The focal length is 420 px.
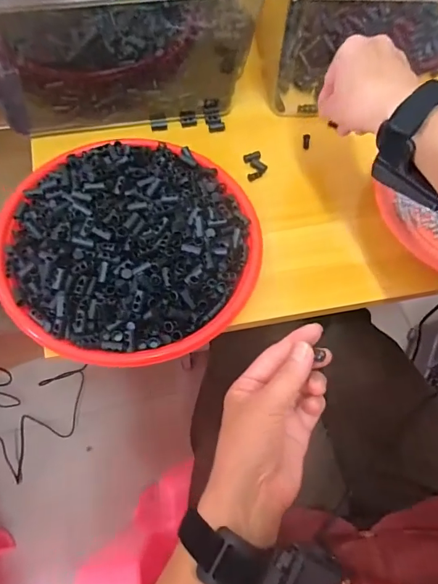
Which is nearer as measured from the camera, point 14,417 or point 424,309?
point 14,417

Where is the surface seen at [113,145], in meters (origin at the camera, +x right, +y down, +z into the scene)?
(-0.104, -0.143, 0.412)

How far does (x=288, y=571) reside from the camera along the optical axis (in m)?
0.25

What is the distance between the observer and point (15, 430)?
786 millimetres

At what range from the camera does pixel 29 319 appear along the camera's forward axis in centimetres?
33.4

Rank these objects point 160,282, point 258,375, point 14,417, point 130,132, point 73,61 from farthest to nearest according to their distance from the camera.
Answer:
point 14,417 → point 130,132 → point 73,61 → point 160,282 → point 258,375

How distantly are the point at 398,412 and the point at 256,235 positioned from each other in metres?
0.24

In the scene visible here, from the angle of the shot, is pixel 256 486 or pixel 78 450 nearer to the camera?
pixel 256 486

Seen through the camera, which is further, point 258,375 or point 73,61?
point 73,61

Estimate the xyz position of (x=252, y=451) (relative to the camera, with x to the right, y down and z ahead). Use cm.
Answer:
(2.2, 10.5, 27.1)

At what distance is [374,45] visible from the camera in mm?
365

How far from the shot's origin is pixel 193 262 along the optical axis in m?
0.38

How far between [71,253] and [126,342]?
0.09 m

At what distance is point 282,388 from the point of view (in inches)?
11.43

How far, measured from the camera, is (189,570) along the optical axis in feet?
0.82

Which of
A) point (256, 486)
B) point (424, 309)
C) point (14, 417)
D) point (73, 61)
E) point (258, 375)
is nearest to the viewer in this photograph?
point (256, 486)

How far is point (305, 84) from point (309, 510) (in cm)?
47.3

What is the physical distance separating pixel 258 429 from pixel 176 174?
0.25m

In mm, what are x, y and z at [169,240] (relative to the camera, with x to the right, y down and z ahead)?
(-45, -46, 376)

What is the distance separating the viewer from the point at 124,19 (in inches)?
17.58

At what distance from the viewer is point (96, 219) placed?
36.9 cm

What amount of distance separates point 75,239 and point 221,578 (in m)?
0.28

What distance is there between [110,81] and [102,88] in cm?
1.1
